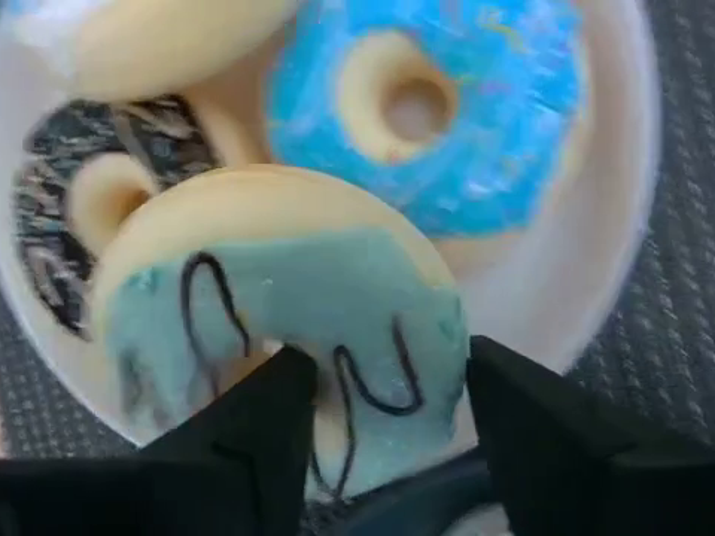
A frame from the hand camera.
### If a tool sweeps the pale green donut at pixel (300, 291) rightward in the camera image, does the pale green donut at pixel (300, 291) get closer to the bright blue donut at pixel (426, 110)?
yes

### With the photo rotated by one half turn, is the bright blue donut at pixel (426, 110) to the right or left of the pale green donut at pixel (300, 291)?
left

